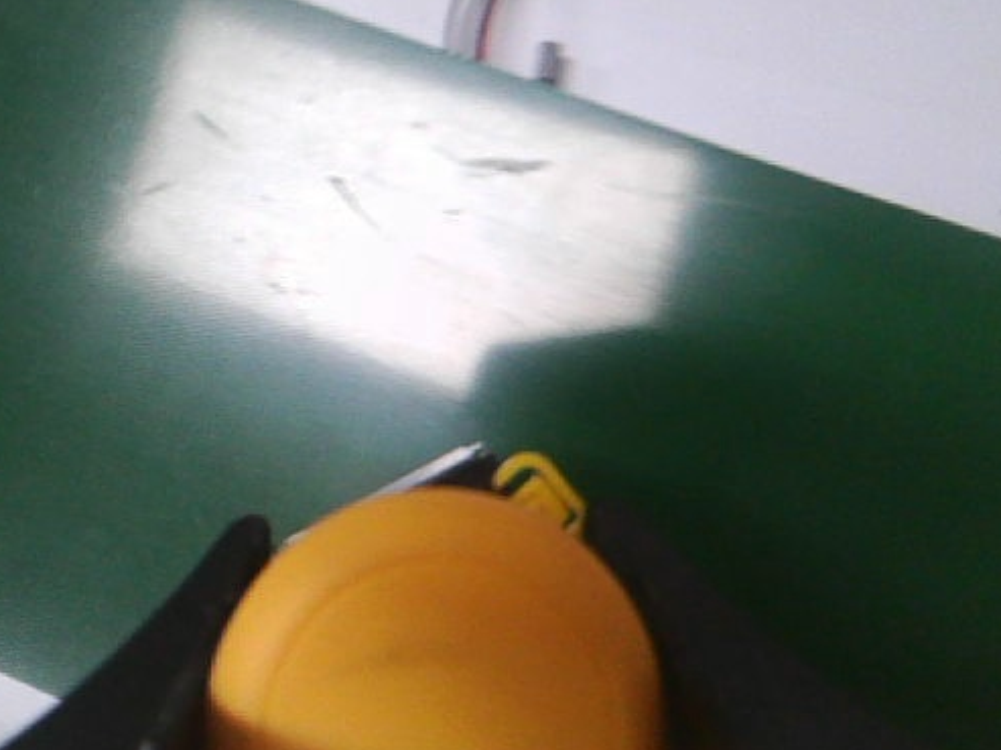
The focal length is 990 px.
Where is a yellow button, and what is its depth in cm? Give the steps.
Position in the image: (437, 663)
Edge pixels: (216, 657), (654, 657)
Size in pixels = 654 - 216 = 438 px
Real size ~ 3.6 cm
Distance = focal length * real size / size in pixels = 990 * 3.6 / 438 = 8.1 cm
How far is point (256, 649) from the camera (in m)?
0.08
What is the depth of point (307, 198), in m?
0.19
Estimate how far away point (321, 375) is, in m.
0.19
